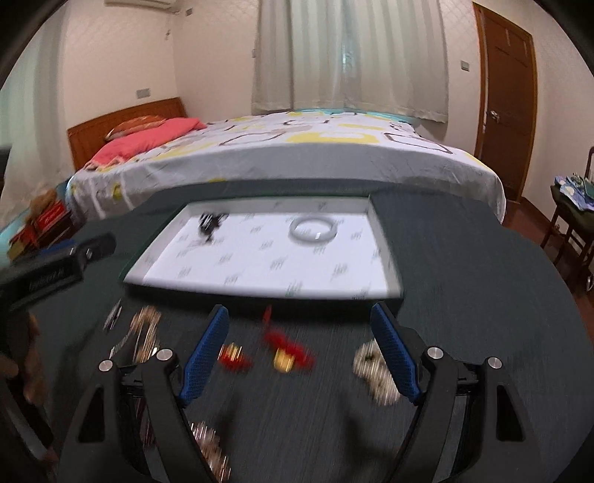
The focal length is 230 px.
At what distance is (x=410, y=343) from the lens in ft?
0.25

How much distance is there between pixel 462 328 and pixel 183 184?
726 millimetres

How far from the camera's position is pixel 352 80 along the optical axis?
1.39 meters

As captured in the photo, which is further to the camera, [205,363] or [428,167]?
[428,167]

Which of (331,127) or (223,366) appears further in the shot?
(331,127)

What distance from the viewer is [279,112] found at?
5.573ft

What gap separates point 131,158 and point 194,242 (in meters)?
1.01

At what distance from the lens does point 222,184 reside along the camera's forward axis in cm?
55.9

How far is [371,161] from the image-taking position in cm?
50.2

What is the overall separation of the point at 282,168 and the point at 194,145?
497 mm

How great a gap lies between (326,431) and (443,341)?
133mm

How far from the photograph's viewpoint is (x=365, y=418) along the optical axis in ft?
0.43

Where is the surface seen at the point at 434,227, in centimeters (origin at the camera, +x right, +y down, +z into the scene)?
(22.7, -3.5, 33.5)

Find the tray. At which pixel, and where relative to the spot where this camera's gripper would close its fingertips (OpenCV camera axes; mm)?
[208,282], offset (-110, 4, 125)

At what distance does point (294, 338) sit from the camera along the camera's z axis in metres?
0.19

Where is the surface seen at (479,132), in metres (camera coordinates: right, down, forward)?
(1.615, -1.039, 1.356)

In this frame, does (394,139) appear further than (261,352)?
Yes

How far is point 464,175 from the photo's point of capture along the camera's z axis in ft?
1.48
